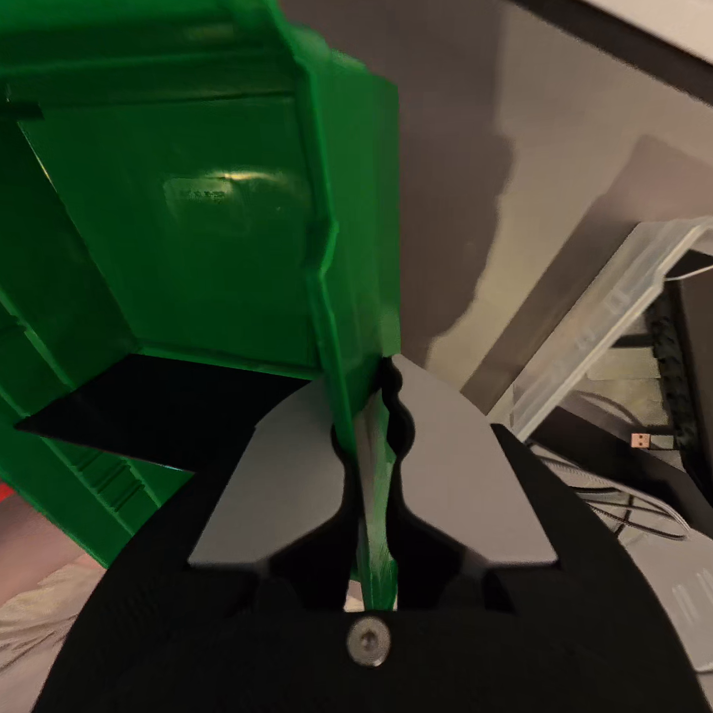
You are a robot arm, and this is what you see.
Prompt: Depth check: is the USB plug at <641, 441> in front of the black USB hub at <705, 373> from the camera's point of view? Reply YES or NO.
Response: NO

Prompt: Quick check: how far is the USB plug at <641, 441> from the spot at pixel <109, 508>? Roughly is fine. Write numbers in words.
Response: three hundred ninety-three millimetres

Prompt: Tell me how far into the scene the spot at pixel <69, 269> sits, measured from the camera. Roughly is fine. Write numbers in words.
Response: two hundred fifteen millimetres

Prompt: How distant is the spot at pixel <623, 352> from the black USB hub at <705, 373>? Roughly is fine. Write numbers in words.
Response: sixty millimetres

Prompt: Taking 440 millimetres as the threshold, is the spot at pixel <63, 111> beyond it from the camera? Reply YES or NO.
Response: NO

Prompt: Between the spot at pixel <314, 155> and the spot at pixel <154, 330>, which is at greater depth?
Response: the spot at pixel <154, 330>

